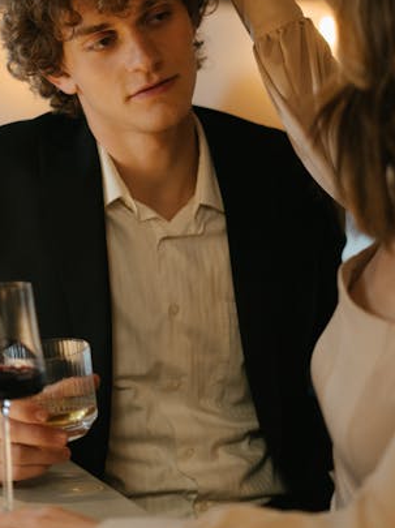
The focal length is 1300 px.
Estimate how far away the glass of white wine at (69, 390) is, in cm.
182.6
